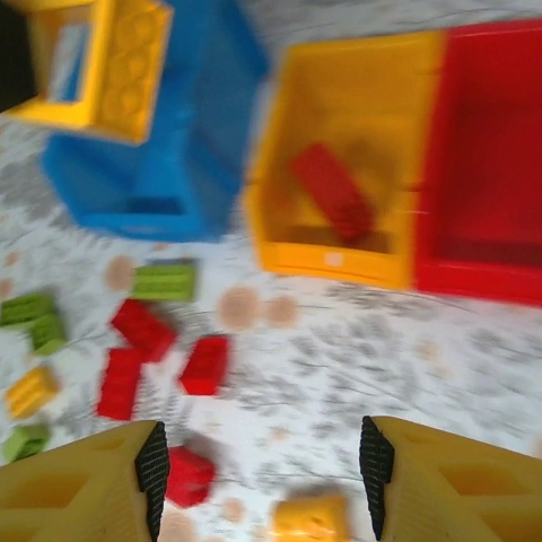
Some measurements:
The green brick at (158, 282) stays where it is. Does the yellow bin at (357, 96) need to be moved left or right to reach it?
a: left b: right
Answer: a
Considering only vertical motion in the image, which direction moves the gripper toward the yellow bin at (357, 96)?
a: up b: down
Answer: a
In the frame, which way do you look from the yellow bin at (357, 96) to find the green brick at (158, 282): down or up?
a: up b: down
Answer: b
